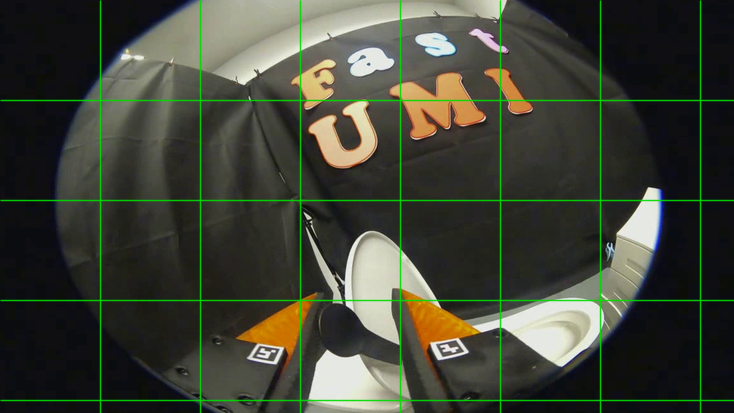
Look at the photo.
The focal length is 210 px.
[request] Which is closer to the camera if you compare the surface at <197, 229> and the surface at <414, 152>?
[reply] the surface at <197, 229>
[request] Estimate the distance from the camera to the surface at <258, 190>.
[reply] 87.7 cm
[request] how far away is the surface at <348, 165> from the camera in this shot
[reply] 99.5 cm
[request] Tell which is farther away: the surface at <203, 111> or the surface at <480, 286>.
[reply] the surface at <480, 286>
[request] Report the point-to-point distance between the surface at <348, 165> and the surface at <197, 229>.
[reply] 74.1 cm
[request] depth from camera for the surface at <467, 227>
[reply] 91.9 cm
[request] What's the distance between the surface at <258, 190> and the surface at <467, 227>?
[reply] 100.8 cm
